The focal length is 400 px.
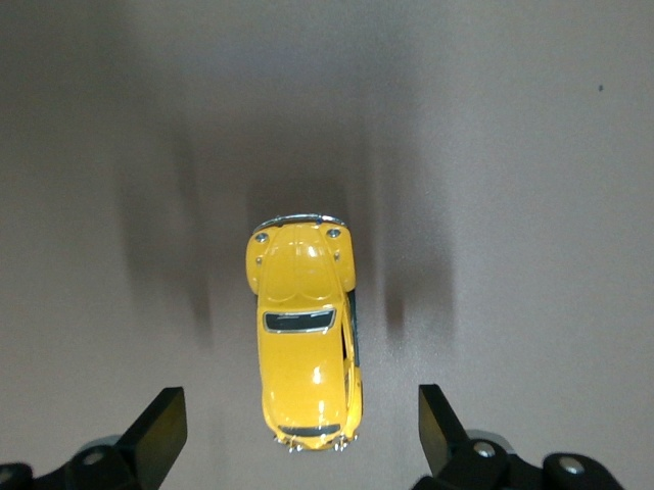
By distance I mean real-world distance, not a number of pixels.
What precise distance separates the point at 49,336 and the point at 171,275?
6.9 cm

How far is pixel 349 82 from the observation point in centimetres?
16.6

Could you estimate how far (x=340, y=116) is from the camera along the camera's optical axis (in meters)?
0.170

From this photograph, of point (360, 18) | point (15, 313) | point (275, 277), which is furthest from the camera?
point (15, 313)

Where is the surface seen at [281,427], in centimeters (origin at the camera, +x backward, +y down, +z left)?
(-14.9, 6.8, 1.8)

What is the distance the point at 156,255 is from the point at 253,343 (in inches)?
2.40

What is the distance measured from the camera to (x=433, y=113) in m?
0.167

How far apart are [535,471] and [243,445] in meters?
0.140

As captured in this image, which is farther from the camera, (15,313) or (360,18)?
(15,313)

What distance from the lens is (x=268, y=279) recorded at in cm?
14.2

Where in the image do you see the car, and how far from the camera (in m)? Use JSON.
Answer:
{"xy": [305, 337], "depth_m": 0.141}

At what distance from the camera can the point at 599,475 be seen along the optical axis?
0.092 meters

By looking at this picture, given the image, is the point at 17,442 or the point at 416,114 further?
the point at 17,442

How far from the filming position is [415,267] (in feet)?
0.584

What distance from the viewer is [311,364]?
0.467ft

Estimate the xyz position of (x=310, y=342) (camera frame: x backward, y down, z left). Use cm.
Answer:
(-14.1, 3.4, 0.7)

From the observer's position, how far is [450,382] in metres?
0.186

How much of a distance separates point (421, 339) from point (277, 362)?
0.073m
